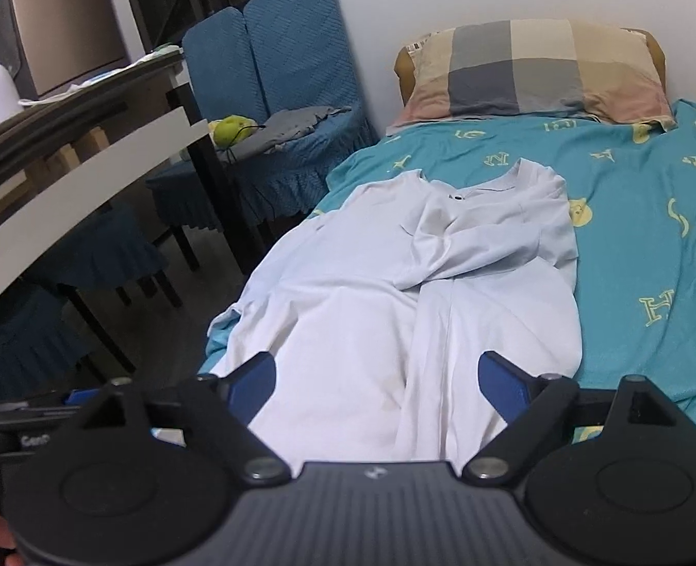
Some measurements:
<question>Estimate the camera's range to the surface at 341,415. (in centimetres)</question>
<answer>31 centimetres</answer>
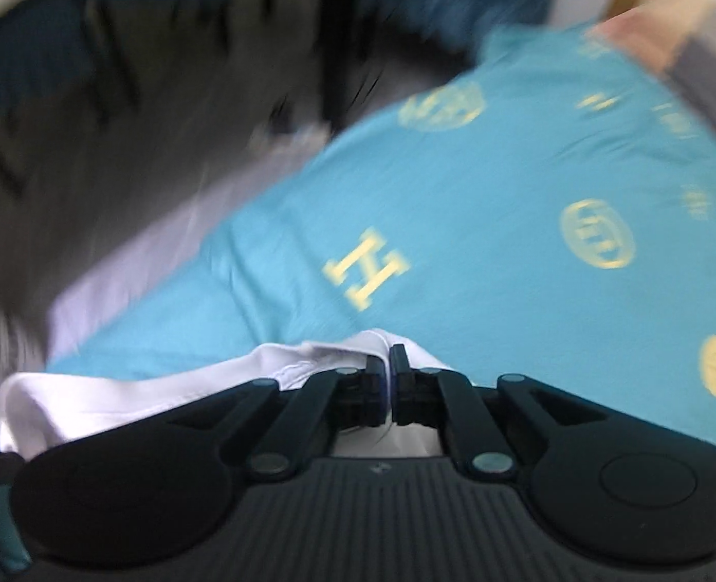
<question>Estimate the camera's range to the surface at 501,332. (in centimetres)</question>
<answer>27 centimetres</answer>
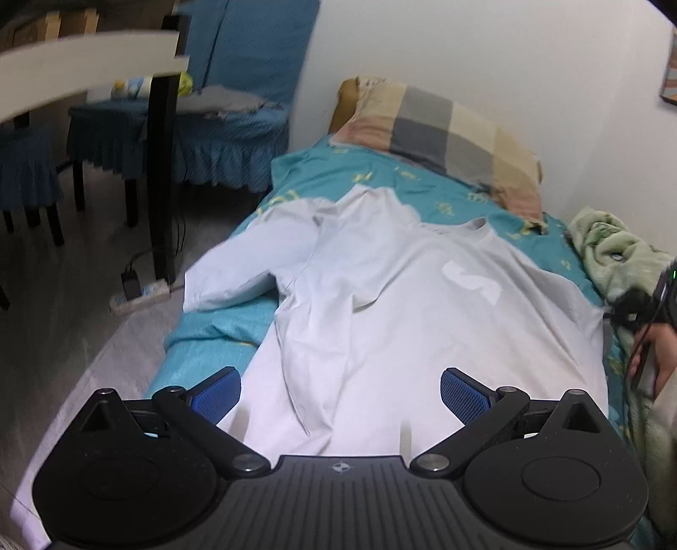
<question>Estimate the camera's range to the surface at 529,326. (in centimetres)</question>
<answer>35 centimetres</answer>
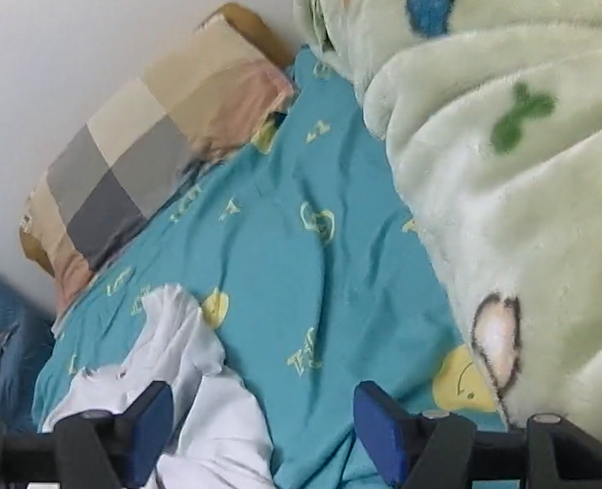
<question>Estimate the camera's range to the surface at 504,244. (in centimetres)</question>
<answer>22 centimetres</answer>
